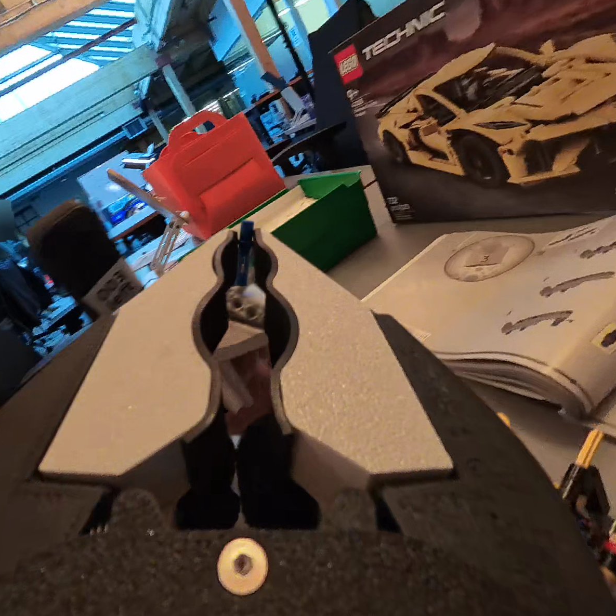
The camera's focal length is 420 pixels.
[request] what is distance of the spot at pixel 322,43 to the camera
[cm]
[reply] Roughly 145.6 centimetres
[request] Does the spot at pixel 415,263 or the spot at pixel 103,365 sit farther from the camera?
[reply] The spot at pixel 415,263
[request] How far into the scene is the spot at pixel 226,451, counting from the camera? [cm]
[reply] Roughly 25.3 centimetres
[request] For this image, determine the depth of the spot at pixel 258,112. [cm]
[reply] Roughly 412.9 centimetres
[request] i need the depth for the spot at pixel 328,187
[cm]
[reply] Roughly 70.3 centimetres
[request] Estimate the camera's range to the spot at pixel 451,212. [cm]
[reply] Roughly 56.5 centimetres
